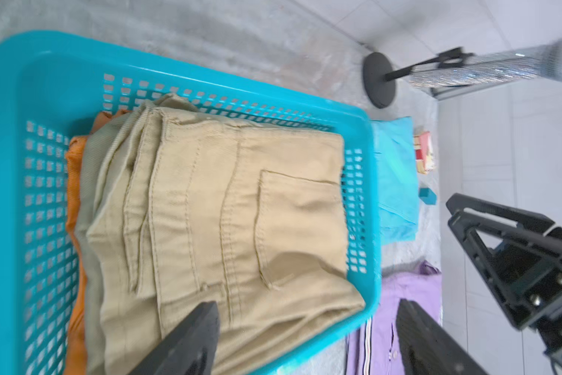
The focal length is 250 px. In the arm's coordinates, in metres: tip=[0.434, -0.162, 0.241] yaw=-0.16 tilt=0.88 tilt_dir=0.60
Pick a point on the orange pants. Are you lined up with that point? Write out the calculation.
Orange pants: at (73, 204)
Going straight down, the gripper lands at: (188, 235)
Gap right in the picture ≈ -0.076 m
Gap up in the picture ≈ 0.027 m
Picture right, in the arm's axes = (cos(yaw), sin(yaw)) = (cos(-0.16), sin(-0.16)) = (0.987, -0.159)
Picture up, in the arm's axes = (-sin(yaw), cos(yaw)) = (0.159, 0.987)
Move = gap right × picture right + gap up × picture up = -0.076 × (0.987, -0.159) + 0.027 × (0.159, 0.987) = (-0.071, 0.039) m
Target = tip + move = (0.434, -0.162) + (-0.071, 0.039) = (0.363, -0.123) m
Distance to move = √((-0.071)² + 0.039²) = 0.081 m
Lined up (within 0.02 m)? 0.081 ≥ 0.02, so no
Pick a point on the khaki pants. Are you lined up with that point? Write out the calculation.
Khaki pants: at (233, 204)
Going straight down, the gripper lands at: (188, 235)
Gap right in the picture ≈ 0.041 m
Gap up in the picture ≈ 0.022 m
Picture right, in the arm's axes = (cos(yaw), sin(yaw)) = (cos(-0.16), sin(-0.16)) = (0.987, -0.159)
Picture up, in the arm's axes = (-sin(yaw), cos(yaw)) = (0.159, 0.987)
Move = gap right × picture right + gap up × picture up = 0.041 × (0.987, -0.159) + 0.022 × (0.159, 0.987) = (0.044, 0.015) m
Target = tip + move = (0.434, -0.162) + (0.044, 0.015) = (0.478, -0.147) m
Distance to move = √(0.044² + 0.015²) = 0.046 m
Lined up (within 0.02 m)? 0.046 ≥ 0.02, so no
